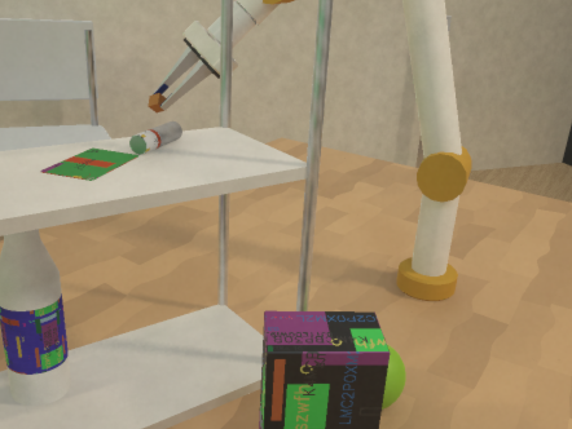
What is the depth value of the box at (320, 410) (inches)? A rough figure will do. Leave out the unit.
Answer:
20
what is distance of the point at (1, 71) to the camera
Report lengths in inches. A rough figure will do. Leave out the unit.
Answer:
92
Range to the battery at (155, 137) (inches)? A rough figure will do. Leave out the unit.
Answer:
26
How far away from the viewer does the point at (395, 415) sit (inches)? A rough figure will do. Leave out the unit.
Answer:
27
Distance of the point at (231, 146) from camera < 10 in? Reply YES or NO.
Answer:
NO.
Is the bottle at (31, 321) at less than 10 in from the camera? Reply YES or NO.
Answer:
NO.
